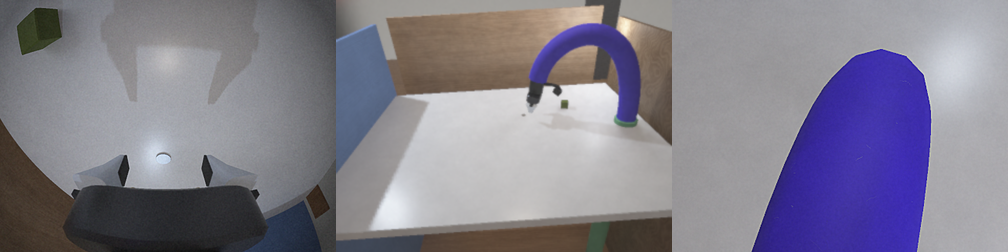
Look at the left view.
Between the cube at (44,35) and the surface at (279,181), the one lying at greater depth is the surface at (279,181).
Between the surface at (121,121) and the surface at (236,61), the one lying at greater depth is the surface at (121,121).
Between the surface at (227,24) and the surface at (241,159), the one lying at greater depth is the surface at (241,159).
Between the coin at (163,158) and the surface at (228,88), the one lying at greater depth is the coin at (163,158).
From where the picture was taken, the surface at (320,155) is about 19.6 cm away.
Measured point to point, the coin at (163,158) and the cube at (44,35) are 18.6 cm apart.
